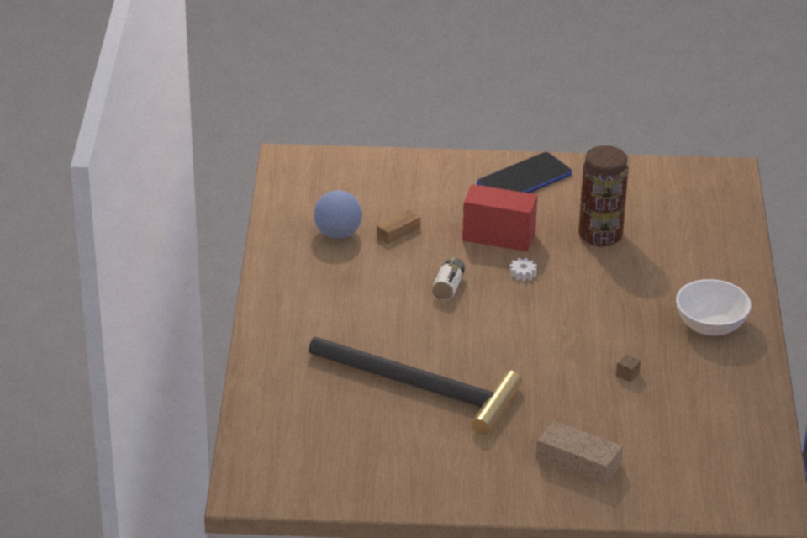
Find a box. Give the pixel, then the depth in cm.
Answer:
(579, 452), 301.3 cm

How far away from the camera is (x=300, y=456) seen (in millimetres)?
3049

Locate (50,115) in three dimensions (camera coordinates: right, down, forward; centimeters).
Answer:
(-77.6, -33.7, 512.4)

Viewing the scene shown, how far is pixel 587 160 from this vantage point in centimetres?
335.6

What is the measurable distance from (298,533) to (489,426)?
29.8cm

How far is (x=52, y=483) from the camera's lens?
417.0cm

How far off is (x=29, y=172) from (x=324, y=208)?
170.0 cm

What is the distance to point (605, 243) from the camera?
341.6 centimetres

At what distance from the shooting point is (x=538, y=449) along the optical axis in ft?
9.971

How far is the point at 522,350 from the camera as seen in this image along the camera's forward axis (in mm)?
3232

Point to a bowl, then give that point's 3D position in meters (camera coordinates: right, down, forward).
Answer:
[713, 306], at (0.438, 0.053, 3.303)

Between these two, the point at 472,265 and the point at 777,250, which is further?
the point at 777,250

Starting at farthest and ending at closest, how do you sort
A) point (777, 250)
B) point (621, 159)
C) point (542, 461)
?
1. point (777, 250)
2. point (621, 159)
3. point (542, 461)

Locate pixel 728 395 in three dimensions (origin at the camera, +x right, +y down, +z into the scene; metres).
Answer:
(0.440, 0.171, 3.159)

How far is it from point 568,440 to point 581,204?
1.613 ft

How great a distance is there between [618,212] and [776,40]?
2143 millimetres

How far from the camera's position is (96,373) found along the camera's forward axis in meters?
2.807

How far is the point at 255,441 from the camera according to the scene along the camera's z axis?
3072 millimetres
